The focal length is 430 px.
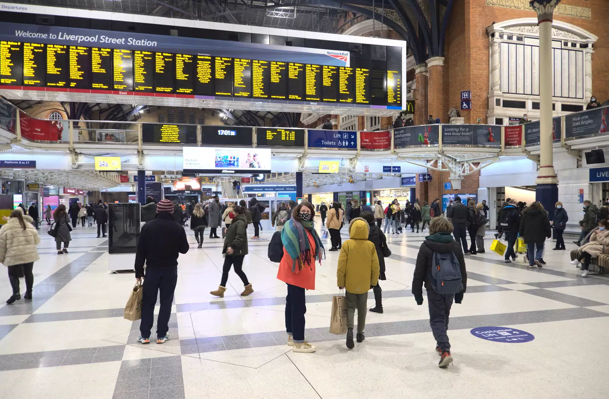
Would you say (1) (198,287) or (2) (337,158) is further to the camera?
(2) (337,158)

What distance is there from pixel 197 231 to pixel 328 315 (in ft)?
32.5

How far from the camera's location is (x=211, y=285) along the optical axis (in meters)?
7.98

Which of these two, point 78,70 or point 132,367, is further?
point 78,70

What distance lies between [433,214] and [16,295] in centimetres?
1852

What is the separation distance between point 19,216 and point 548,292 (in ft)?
28.6

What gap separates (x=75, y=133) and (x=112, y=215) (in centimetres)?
928

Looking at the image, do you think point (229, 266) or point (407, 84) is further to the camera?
point (407, 84)

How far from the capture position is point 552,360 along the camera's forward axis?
4.12 metres

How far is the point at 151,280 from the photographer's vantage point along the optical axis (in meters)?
4.57

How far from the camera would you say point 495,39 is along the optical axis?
2253cm

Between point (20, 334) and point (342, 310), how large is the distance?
3.85 meters

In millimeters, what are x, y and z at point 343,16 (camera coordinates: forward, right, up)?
(33312, 3045, 14320)

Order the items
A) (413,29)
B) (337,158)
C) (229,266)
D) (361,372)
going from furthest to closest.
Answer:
(413,29) → (337,158) → (229,266) → (361,372)

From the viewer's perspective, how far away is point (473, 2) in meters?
22.4

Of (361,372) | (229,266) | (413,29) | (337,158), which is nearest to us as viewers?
(361,372)

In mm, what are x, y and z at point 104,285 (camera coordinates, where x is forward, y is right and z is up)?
(8109, -3808, -1627)

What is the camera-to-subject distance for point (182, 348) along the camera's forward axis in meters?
4.53

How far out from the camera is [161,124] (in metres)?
17.5

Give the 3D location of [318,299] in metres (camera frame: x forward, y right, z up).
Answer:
(6.75, 0.23, -1.59)

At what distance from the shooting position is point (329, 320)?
562 centimetres

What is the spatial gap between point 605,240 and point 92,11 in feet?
57.5

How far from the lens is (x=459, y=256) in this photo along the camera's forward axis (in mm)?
4102
